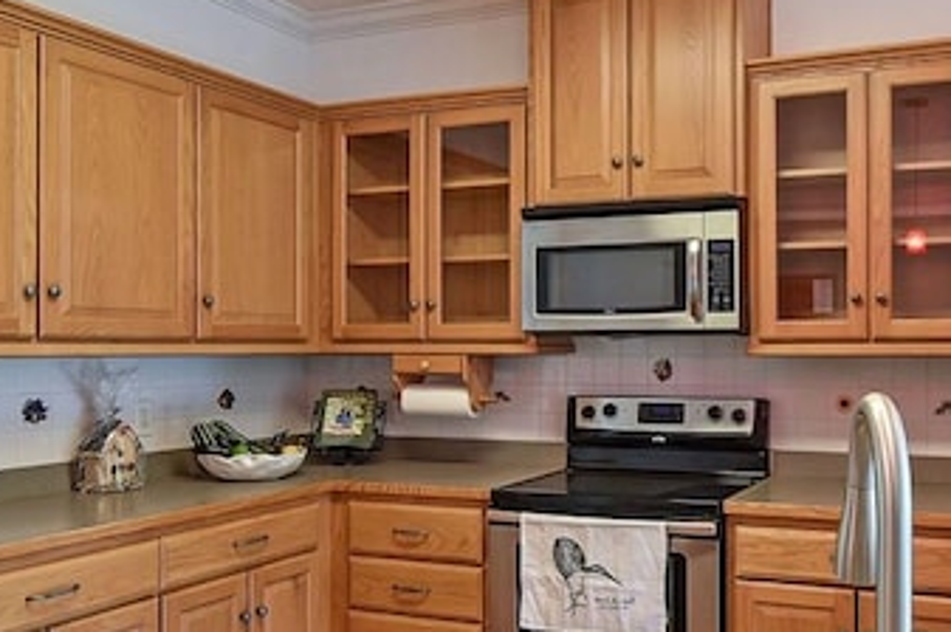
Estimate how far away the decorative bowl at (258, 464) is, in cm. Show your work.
Edge pixels: (197, 463), (307, 456)
Physical size: about 34.4 cm
Size in the image = sqrt((307 - 197)^2 + (463 - 456)^2) = 110 px
Focal length: about 1010 px
Distance from the camera = focal length * physical size / size in the image = 1010 * 34.4 / 110 = 315.9 cm
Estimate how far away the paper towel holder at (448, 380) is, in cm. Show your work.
Edge pixels: (397, 395), (505, 398)
Physical size: about 37.2 cm
Size in the image = sqrt((505 - 397)^2 + (398 - 395)^2) = 108 px
Distance from the camera = focal length * physical size / size in the image = 1010 * 37.2 / 108 = 347.9 cm
